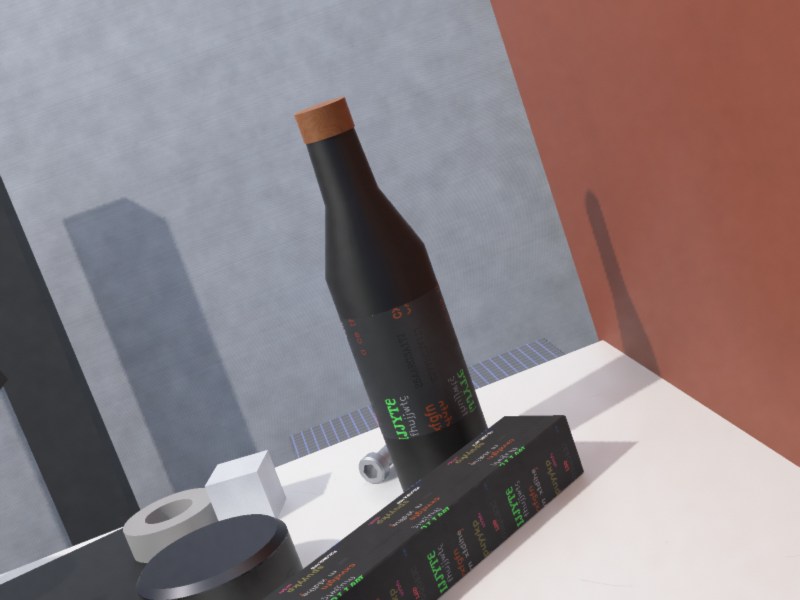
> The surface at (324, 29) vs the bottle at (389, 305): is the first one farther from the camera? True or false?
true
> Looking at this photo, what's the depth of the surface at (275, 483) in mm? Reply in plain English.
That's 833 mm.
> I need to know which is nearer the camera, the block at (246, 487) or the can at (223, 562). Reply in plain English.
The can is the nearer one.
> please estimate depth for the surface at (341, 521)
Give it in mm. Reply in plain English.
777 mm or so.
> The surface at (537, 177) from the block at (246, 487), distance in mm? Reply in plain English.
2383 mm or so.
